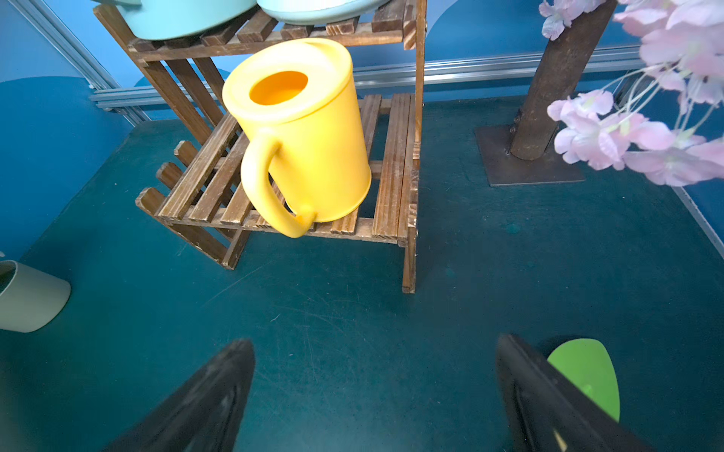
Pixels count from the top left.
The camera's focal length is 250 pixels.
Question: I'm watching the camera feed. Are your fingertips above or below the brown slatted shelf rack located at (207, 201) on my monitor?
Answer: In the photo, the fingertips are below the brown slatted shelf rack located at (207, 201).

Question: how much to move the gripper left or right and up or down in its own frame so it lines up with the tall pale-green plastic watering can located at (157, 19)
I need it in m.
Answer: You'd move 0.184 metres left and 0.130 metres up.

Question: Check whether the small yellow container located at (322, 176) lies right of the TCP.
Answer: No

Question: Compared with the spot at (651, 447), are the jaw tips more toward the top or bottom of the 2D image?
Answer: The jaw tips are closer to the top edge than the spot at (651, 447).

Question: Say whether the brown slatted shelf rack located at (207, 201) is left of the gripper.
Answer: Yes

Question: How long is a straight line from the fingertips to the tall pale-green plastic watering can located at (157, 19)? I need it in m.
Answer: Estimated at 0.303 metres.

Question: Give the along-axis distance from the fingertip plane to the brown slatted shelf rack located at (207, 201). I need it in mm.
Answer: Something like 205 millimetres.

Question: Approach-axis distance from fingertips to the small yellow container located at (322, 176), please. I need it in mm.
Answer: Still 134 millimetres.

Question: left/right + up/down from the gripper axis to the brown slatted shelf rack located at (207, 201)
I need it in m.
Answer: Go 0.185 metres left and 0.031 metres down.

